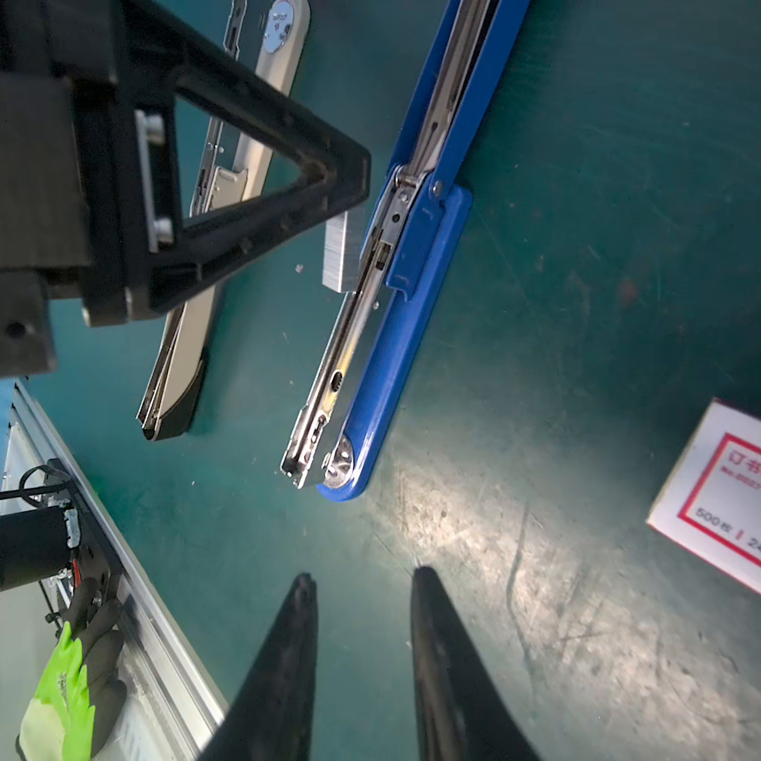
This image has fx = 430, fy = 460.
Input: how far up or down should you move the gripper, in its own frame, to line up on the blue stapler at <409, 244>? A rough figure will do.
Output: Up 2 in
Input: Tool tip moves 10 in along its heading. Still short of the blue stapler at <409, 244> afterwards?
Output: No
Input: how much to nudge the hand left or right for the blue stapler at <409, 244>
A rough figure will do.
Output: Right 1 in
